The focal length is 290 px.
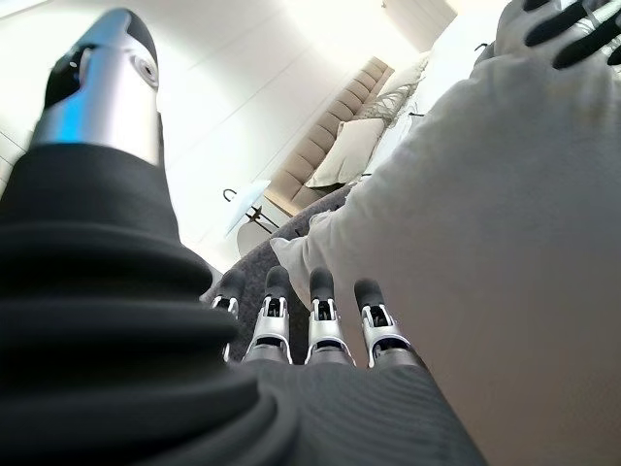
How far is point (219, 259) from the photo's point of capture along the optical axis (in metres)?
1.73

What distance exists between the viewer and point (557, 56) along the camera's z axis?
0.15 m

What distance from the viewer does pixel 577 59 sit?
0.500 feet

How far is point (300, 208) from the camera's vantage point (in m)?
2.01

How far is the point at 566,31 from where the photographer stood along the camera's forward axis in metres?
0.15

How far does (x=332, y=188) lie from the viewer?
199.9 cm

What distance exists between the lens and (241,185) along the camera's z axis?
1886 millimetres

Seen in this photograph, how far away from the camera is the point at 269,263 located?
55.4 cm
